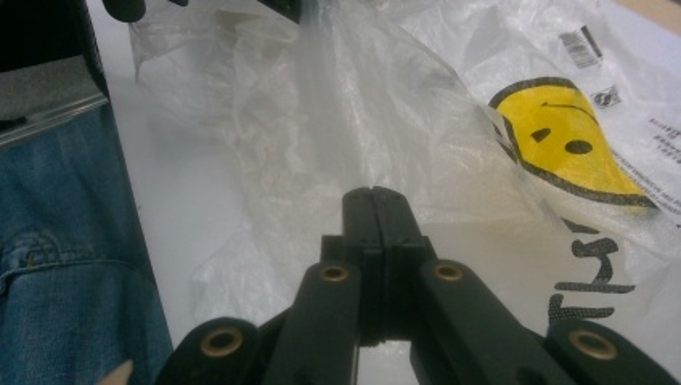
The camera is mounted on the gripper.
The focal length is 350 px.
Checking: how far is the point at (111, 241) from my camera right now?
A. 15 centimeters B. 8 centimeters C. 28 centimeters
C

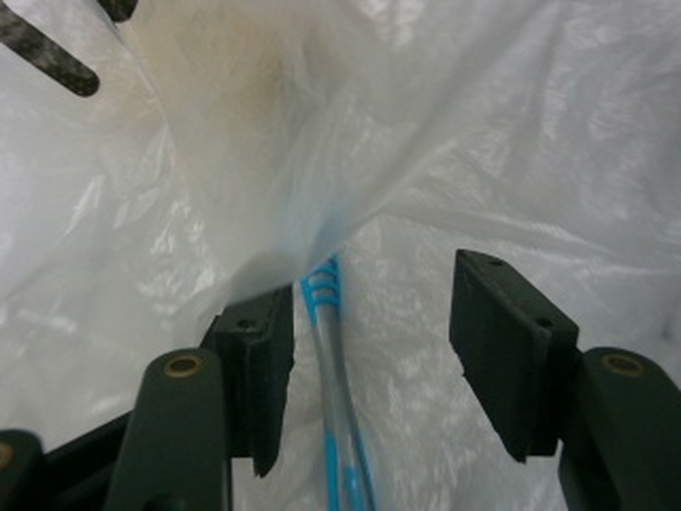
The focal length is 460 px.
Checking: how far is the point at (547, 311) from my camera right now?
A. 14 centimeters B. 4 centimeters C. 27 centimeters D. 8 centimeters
D

